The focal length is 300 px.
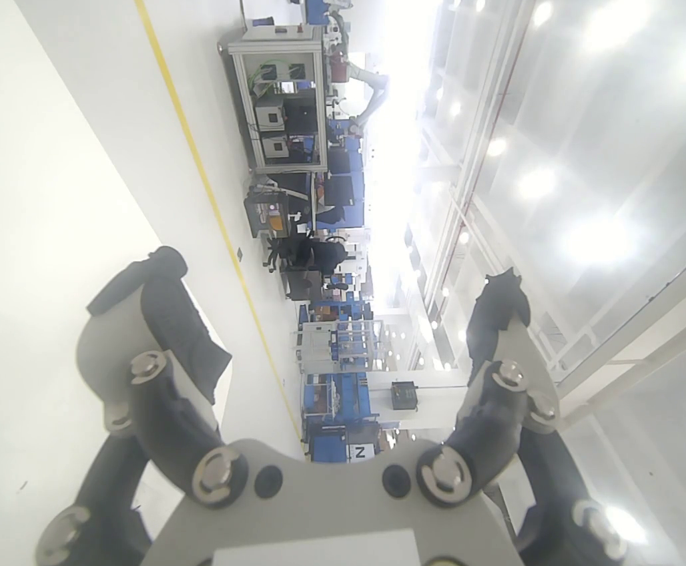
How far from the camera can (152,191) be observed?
1.62m

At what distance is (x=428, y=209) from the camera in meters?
7.36

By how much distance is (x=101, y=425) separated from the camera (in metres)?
0.42

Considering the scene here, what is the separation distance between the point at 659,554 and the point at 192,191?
711.5 centimetres

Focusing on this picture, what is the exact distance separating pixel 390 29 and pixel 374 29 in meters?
0.37

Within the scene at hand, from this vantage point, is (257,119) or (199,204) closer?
(199,204)

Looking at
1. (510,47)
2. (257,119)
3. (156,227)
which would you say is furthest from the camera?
(510,47)

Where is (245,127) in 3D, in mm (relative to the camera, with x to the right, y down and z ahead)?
(-1061, -1697, 3140)

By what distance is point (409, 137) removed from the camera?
6.55 meters

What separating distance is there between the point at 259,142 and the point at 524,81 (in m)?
5.26

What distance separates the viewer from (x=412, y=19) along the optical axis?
5864 mm

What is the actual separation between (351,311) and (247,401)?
4062 millimetres

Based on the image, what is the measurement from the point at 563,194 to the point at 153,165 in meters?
5.73

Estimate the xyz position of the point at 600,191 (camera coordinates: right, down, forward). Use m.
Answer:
(3.720, -1.341, 4.280)

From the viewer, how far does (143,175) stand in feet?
5.07

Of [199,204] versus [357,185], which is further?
[357,185]

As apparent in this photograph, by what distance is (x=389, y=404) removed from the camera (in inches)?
275.58

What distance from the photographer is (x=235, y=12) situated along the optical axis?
9.538 feet

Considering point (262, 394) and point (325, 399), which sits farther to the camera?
point (325, 399)

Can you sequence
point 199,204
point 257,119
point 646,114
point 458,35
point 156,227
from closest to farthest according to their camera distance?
1. point 156,227
2. point 199,204
3. point 257,119
4. point 646,114
5. point 458,35

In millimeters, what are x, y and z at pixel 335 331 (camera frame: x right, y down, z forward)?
(-158, 962, 6080)

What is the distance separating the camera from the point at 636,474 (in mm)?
4392

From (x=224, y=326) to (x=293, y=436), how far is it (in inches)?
150.49
